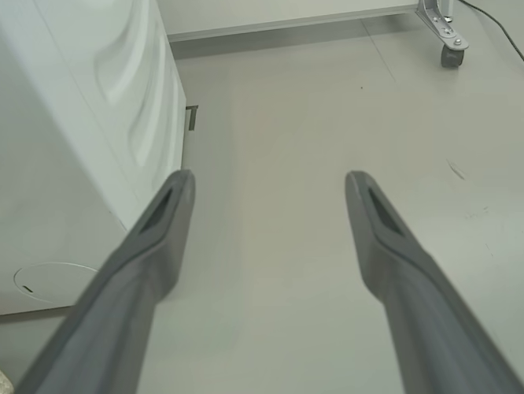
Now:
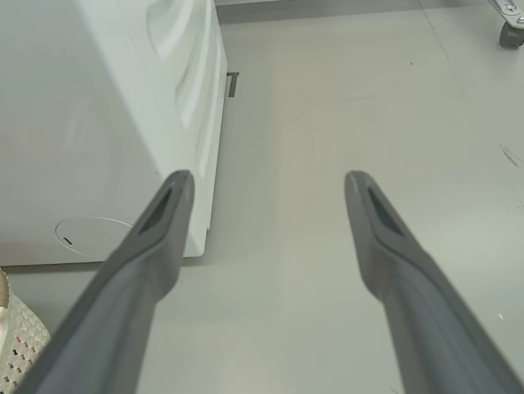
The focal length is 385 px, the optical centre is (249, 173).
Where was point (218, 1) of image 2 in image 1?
[172, 38]
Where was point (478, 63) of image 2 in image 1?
[422, 84]
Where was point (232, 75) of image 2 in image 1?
[191, 108]
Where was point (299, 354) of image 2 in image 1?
[269, 382]
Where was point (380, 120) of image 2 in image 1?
[335, 144]
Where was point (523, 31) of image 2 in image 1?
[460, 52]
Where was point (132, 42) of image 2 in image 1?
[80, 92]
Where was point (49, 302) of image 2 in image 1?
[12, 353]
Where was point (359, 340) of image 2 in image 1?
[327, 363]
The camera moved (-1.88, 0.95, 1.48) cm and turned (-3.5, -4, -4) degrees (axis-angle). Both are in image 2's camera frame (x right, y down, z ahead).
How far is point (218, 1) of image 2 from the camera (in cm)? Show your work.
Same point in image 1: (172, 38)
Lens distortion: small
Corrected for the turn = (172, 38) rotated by (3.5, 4, 4) degrees = (209, 8)
Parallax in x = 209 − 218 = -9 px, too small to triangulate
Depth ≈ 86.5 cm
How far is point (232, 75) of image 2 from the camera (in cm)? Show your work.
Same point in image 1: (191, 108)
Lens distortion: small
Corrected for the turn = (191, 108) rotated by (3.5, 4, 4) degrees = (223, 81)
Parallax in x = 223 − 232 = -9 px, too small to triangulate
Depth ≈ 79.3 cm
